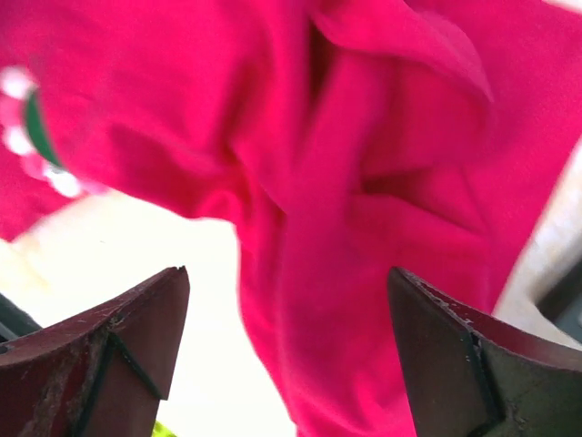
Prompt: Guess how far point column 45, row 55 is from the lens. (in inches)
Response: 6.5 inches

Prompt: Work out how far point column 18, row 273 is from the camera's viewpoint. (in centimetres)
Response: 24.7 centimetres

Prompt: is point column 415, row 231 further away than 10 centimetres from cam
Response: yes

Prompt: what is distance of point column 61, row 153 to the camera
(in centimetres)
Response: 16.4 centimetres

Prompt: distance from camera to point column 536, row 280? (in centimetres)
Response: 18.5 centimetres

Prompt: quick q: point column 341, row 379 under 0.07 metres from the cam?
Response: no

